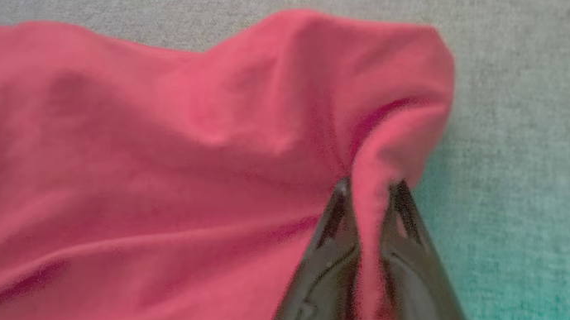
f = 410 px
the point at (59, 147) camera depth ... 0.12 m
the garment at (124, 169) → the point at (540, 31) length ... 0.12 m
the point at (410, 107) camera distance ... 0.09 m
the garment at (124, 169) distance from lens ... 0.11 m
